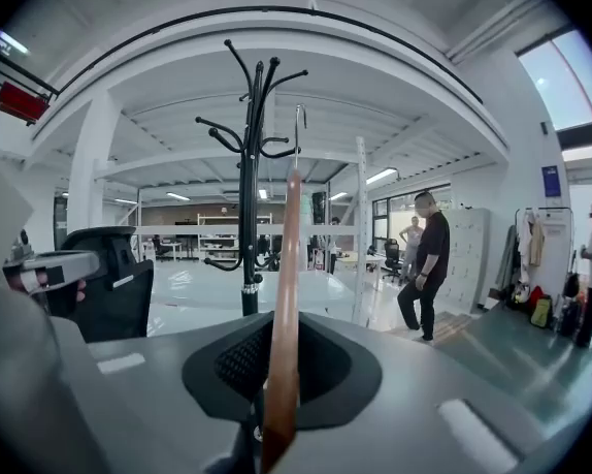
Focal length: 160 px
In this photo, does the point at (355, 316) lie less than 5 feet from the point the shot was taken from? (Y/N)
Y
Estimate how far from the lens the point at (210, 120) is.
5.1 feet
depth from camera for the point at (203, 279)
3.5 feet
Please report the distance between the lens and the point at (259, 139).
1.3 feet
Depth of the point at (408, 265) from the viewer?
11.1 feet
